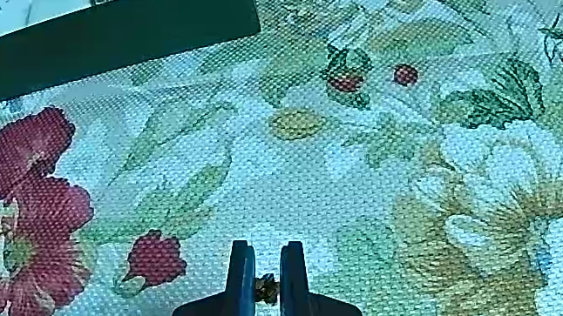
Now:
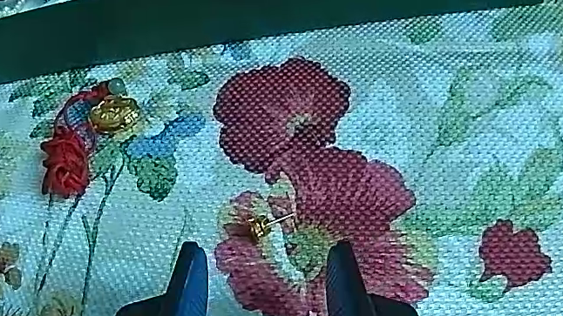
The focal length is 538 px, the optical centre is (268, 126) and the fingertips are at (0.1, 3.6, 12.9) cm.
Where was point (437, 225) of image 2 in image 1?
[102, 235]
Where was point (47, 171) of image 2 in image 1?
out of view
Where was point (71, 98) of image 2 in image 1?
out of view
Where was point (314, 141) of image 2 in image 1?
[40, 173]
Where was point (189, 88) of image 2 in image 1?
out of view
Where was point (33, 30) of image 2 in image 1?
out of view
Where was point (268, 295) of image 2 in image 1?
out of view
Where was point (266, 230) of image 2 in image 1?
out of view
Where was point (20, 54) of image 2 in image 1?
out of view
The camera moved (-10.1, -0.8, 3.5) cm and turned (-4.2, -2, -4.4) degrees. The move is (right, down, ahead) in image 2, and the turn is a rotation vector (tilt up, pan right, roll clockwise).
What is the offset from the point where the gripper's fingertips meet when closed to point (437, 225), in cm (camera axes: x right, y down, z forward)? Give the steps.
Match in image 1: (102, 235)
Lens distortion: small
With the camera's turn undone = (102, 235) rotated by (4.2, 2, 4.4) degrees = (118, 182)
Disparity in x = 118 - 437 = -319 px
Pixels from centre = 118 - 268 = -150 px
Depth = (focal length * move right - pixels from centre * move ahead) / disparity = (538 * (-10.1) - (-150) * 3.5) / (-319) = (-5433.8 - (-525)) / (-319) = -4908.8 / (-319) = 15.4 cm
Right of the camera ~ 5.0 cm
Down from the camera ~ 2.9 cm
From the fingertips = (right, down, depth) - fingertips = (5.0, 2.9, 15.4) - (0.1, 3.6, 12.9) = (4.9, -0.7, 2.5) cm
Would the fingertips close on that exact spot? no
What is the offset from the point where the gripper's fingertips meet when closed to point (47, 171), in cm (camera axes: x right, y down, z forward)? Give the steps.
Match in image 1: out of view, so can't triangulate
Depth ~ 17.4 cm
Right of the camera ~ -7.6 cm
Down from the camera ~ 1.5 cm
From the fingertips = (right, down, depth) - fingertips = (-7.6, 1.5, 17.4) - (0.1, 3.6, 12.9) = (-7.7, -2.1, 4.5) cm
Would the fingertips close on that exact spot? no
